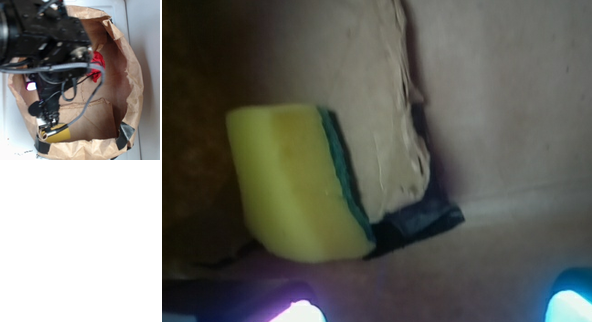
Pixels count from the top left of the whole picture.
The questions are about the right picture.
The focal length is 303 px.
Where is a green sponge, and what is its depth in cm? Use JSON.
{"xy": [300, 180], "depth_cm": 10.8}
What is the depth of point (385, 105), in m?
0.114
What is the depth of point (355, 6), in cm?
10.9
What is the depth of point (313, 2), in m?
0.112
